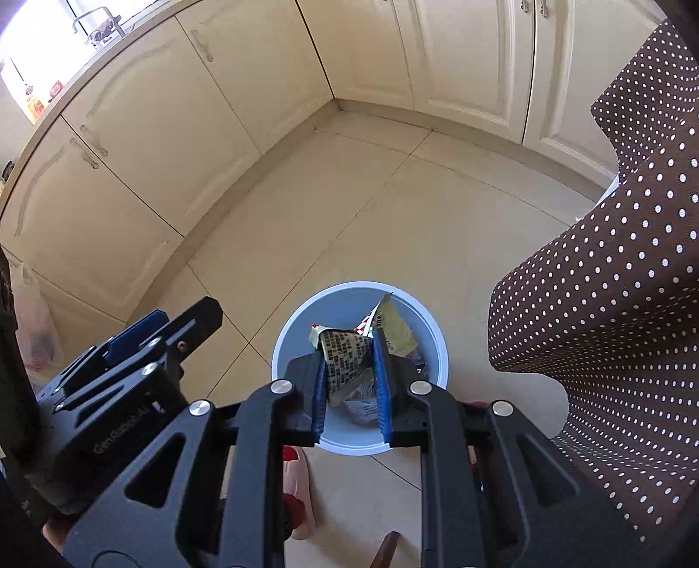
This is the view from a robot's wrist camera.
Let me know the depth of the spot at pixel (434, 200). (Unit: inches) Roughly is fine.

29 in

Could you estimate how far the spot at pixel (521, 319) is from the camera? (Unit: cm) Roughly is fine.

22 cm

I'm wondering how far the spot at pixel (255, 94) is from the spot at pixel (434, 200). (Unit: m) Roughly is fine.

0.72 m

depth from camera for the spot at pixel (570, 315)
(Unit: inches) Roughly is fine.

6 in

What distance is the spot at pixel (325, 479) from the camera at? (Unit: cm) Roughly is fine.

48 cm

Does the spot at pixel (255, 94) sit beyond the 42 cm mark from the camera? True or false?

True

